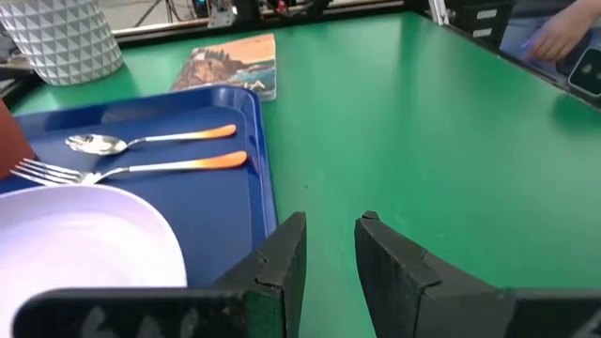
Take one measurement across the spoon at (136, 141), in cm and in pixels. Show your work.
True span: about 18.3 cm
Opposite edges: (70, 146), (229, 135)
Span in the image = sqrt((229 - 70)^2 + (146 - 135)^2) = 159 px
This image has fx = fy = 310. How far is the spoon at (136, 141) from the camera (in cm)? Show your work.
Distance = focal length * true span / span in the image = 310 * 18.3 / 159 = 35.7 cm
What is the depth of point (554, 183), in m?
0.27
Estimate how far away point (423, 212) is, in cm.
25.3
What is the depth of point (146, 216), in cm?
22.6
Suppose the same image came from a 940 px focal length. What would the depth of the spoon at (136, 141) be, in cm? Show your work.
Distance = focal length * true span / span in the image = 940 * 18.3 / 159 = 108.2 cm
